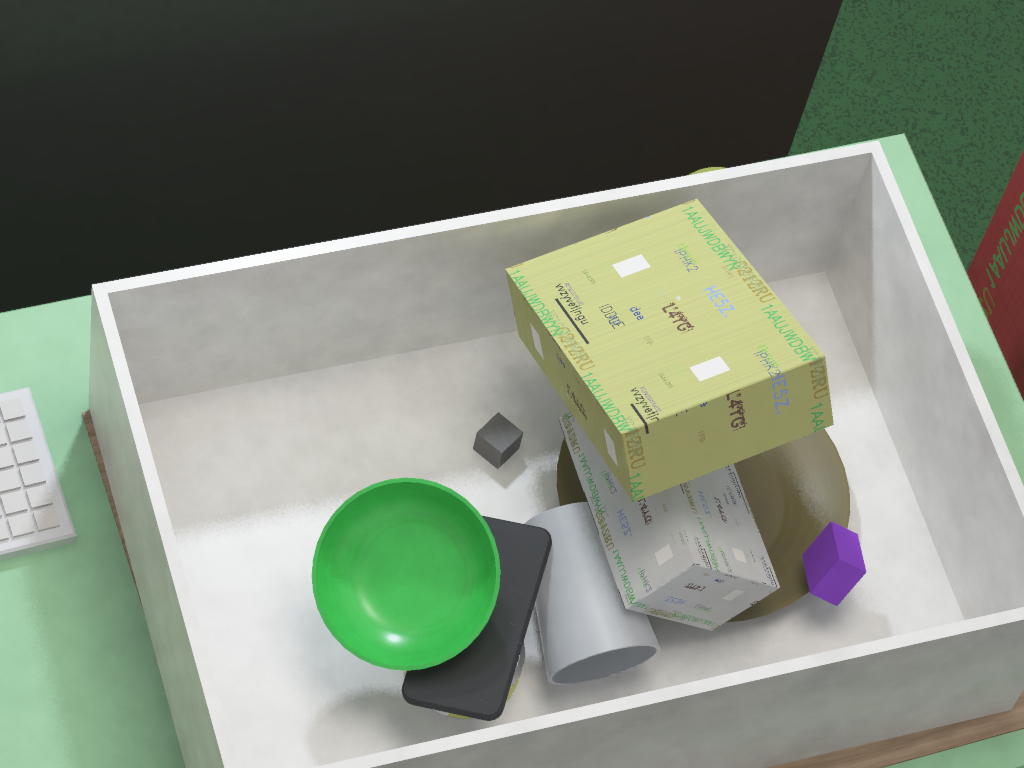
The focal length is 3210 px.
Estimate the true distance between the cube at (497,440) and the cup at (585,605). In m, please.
The segment joining the cube at (497,440) and the cup at (585,605) has a length of 0.18 meters.

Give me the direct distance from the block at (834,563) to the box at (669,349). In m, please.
Going straight from the block at (834,563) to the box at (669,349) covers 0.22 meters.

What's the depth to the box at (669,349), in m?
The z-distance from the camera to the box at (669,349) is 2.22 meters.

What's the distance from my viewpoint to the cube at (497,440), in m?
Looking through the camera, the cube at (497,440) is about 2.39 meters away.

